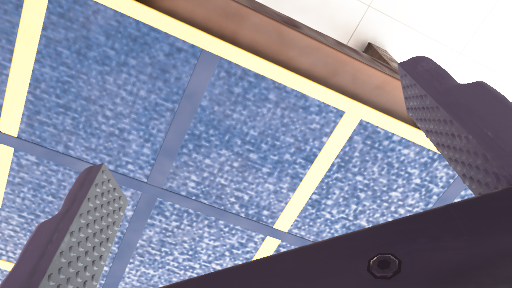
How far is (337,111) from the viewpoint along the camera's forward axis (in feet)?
1.328

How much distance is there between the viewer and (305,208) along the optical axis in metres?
0.462

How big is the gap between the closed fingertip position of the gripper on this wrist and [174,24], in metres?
0.235

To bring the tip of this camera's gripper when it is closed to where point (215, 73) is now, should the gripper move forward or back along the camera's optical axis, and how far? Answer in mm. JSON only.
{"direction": "forward", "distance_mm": 227}

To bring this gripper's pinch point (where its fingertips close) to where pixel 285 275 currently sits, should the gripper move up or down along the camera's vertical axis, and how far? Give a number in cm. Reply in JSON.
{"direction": "down", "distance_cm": 2.2}

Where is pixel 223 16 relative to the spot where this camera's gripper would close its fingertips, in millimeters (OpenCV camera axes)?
(-27, -108, 212)

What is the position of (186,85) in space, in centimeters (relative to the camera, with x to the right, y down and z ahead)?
(-6.4, -5.4, 38.7)

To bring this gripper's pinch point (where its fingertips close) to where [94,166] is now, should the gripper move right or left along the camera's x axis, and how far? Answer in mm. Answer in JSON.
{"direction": "left", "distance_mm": 59}

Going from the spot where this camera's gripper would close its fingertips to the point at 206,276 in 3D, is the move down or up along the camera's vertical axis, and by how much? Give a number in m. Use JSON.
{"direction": "down", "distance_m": 0.024}

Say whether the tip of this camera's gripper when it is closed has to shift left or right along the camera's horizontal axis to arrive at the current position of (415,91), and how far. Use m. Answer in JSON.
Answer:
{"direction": "right", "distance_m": 0.050}

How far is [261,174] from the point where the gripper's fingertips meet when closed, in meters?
0.284

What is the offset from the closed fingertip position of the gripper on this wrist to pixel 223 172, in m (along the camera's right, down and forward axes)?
(-0.032, 0.032, 0.279)

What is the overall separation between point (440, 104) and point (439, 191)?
0.378m

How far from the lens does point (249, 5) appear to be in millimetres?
373

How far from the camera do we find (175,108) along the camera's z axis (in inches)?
15.69

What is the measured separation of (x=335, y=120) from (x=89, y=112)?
0.234m

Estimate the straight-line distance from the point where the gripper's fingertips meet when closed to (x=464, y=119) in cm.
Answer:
7.4

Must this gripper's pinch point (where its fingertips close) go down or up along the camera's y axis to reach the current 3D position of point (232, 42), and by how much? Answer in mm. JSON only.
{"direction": "up", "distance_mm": 88}

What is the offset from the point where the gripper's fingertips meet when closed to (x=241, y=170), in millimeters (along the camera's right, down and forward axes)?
(-14, 30, 279)

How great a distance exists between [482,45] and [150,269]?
108.1 centimetres
